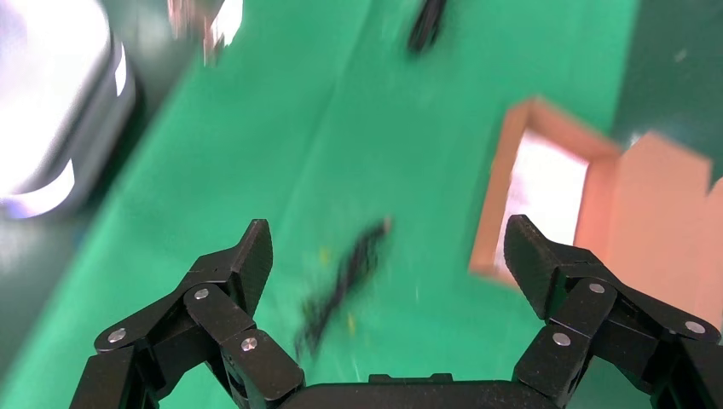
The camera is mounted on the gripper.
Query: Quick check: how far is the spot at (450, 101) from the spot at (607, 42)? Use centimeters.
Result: 35.6 cm
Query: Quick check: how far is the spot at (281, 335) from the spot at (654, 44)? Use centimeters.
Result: 82.0 cm
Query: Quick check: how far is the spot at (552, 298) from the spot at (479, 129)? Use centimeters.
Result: 45.0 cm
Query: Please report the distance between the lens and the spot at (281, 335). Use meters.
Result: 0.413 m
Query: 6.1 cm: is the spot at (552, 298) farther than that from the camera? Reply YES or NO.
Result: YES
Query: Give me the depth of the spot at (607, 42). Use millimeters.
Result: 643 mm
